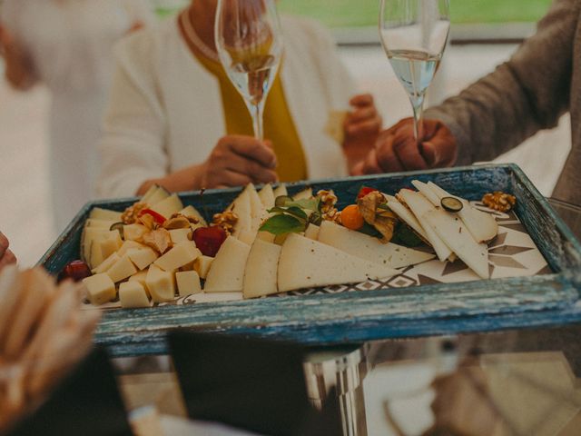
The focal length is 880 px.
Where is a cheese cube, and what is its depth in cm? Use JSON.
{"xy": [178, 256], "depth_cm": 80.9}
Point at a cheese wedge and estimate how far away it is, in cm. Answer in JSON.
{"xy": [322, 265], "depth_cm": 77.3}
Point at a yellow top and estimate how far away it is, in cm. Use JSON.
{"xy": [271, 123], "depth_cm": 142.2}
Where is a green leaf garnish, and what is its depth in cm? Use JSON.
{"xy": [282, 224], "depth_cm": 80.6}
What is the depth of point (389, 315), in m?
0.686
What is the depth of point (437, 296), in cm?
69.8
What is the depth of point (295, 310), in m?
0.703
